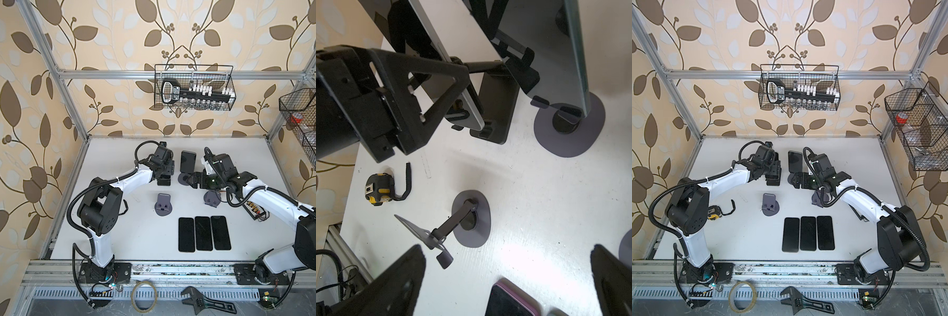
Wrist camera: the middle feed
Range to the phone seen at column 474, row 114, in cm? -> Somewhere near 20 cm.
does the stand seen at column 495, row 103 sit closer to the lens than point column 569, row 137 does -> Nope.
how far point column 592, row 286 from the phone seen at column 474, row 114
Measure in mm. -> Just about 218 mm.
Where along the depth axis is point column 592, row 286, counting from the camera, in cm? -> About 17 cm.
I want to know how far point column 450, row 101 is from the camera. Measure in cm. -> It's about 17 cm away.
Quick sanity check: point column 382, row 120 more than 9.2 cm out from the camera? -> Yep.
